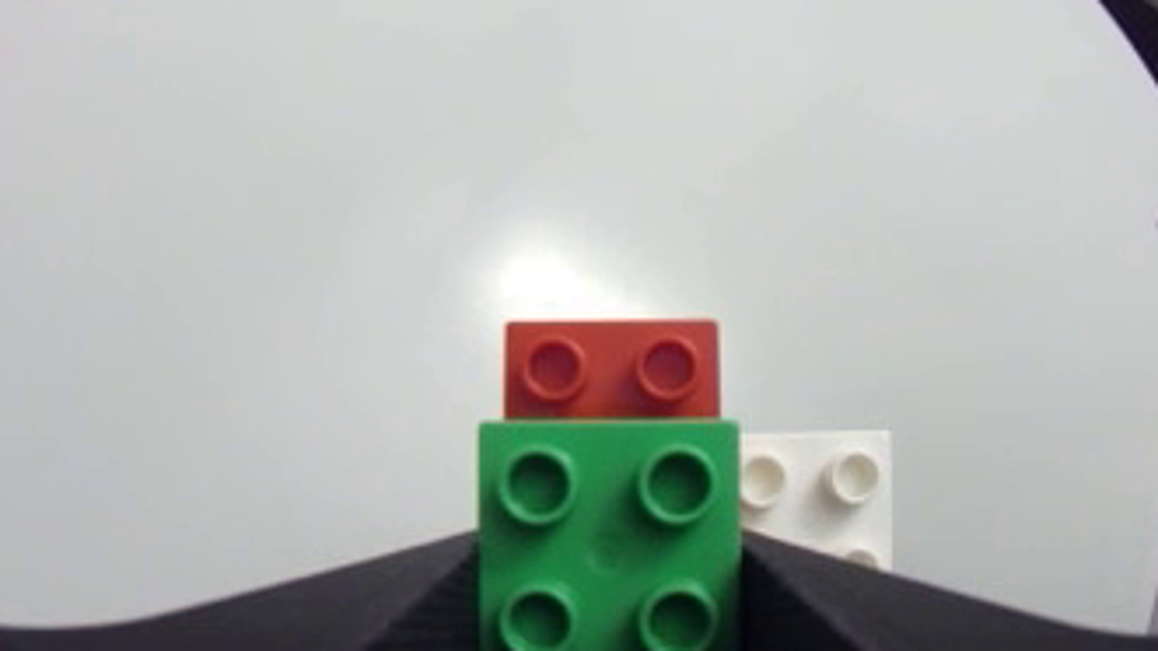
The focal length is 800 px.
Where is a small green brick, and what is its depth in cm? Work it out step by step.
Position in the image: (606, 495)
Endpoints: (481, 549), (736, 549)
Span in the image = 736 - 481 = 255 px
True span: about 3.2 cm
Depth = focal length * true span / span in the image = 800 * 3.2 / 255 = 10.0 cm
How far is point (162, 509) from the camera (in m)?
0.22
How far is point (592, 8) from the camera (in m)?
0.37
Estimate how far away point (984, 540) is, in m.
0.31
